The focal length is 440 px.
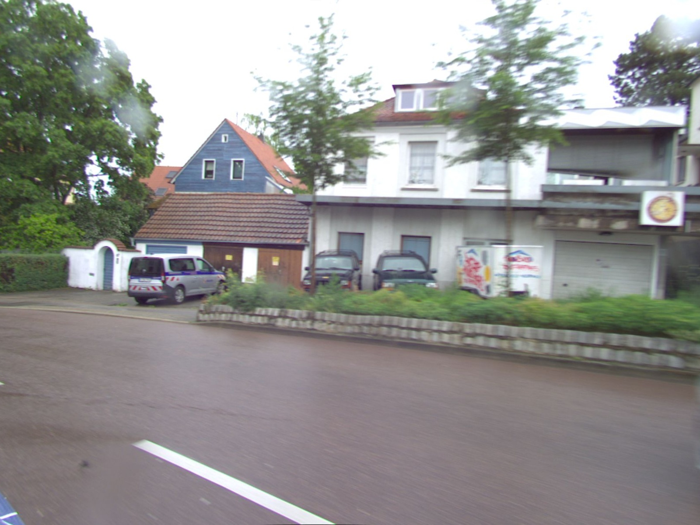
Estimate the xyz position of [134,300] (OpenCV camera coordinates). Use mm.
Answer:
(-7723, 1315, 15112)

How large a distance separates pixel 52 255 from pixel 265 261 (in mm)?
10062

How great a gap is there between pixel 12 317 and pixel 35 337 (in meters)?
3.96

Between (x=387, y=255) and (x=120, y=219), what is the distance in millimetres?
19931

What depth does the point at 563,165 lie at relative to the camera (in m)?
16.9

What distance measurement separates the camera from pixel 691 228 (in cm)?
1402

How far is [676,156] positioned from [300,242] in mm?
13400

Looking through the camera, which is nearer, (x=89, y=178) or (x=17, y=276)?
(x=17, y=276)

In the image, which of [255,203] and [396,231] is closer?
[396,231]

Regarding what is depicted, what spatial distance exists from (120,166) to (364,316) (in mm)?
22005

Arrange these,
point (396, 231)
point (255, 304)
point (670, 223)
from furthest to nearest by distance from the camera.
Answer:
point (396, 231)
point (670, 223)
point (255, 304)

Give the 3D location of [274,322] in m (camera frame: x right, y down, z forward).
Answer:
(-1.52, 1.16, 8.58)

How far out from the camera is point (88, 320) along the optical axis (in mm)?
10123

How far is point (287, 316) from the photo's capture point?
8475mm

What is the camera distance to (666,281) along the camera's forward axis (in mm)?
15301

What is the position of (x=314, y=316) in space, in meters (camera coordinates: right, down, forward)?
(-0.68, 0.99, 8.23)

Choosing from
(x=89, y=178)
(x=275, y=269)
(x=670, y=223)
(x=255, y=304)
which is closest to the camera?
(x=255, y=304)

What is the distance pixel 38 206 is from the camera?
67.4ft

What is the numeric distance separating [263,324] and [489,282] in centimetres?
757

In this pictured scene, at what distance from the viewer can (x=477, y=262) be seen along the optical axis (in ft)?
46.9

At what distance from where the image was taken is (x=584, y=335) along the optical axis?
606 centimetres

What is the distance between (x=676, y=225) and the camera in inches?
556

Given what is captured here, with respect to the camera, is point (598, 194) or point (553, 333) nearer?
point (553, 333)
